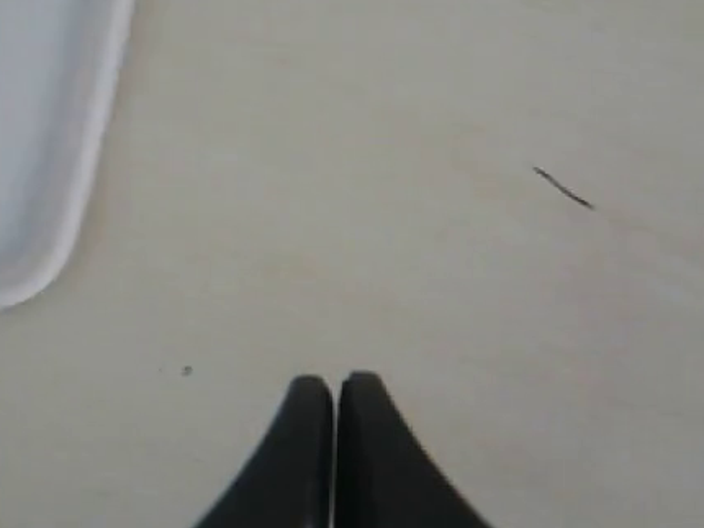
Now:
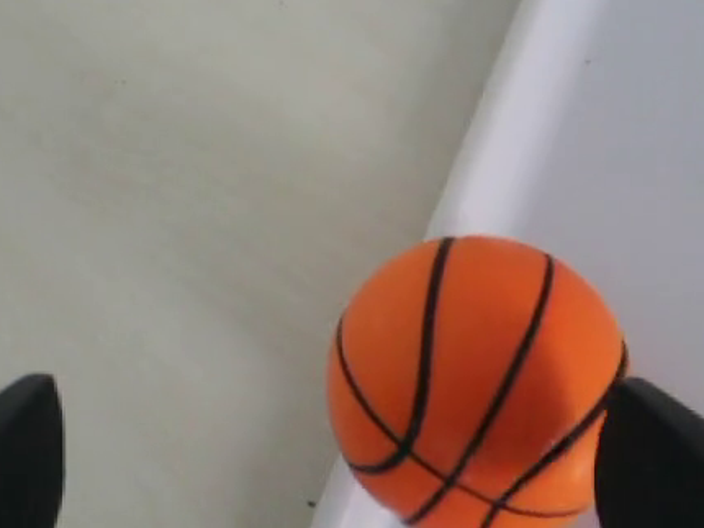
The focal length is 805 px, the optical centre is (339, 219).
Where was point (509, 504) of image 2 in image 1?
out of view
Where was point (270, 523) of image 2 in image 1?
out of view
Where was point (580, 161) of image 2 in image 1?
out of view
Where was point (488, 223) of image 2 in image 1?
out of view
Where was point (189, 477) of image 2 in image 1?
out of view
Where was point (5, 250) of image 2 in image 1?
out of view
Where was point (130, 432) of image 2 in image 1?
out of view
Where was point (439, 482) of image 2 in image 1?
out of view
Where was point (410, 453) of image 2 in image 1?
out of view
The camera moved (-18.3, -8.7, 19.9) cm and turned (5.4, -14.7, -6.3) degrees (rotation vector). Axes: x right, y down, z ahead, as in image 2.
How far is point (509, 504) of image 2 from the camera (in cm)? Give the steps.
Same point in image 1: out of view, so can't triangulate
Estimated depth ~ 13.4 cm
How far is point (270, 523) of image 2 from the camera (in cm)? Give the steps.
Same point in image 1: out of view, so can't triangulate
Estimated depth ~ 19.4 cm
